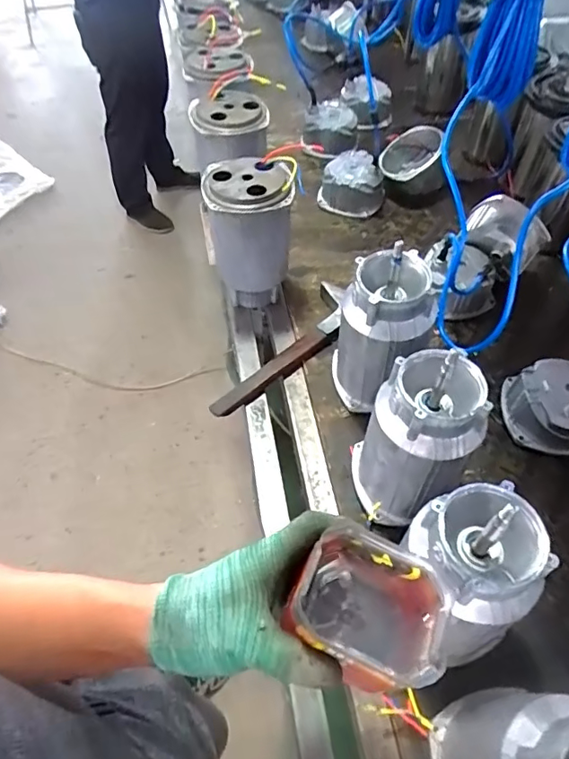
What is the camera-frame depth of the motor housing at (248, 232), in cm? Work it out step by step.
Edges: (250, 157), (250, 308)
Actual span across the line of sight ≈ 24.2 cm
Apparent span = 308 − 157 = 151 px
Focal length ≈ 510 px
Distance = focal length × actual span / apparent span = 510 × 24.2 / 151 = 81.7 cm
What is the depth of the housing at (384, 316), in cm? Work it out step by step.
Edges: (402, 241), (346, 409)
Actual span across the line of sight ≈ 24.0 cm
Apparent span = √((402 − 346)² + (409 − 241)²) = 177 px
Distance = focal length × actual span / apparent span = 510 × 24.0 / 177 = 69.2 cm
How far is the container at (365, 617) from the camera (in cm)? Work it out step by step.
Edges: (291, 590), (444, 673)
Actual span across the line of sight ≈ 11.7 cm
Apparent span = √((444 − 291)² + (673 − 590)²) = 174 px
Distance = focal length × actual span / apparent span = 510 × 11.7 / 174 = 34.3 cm
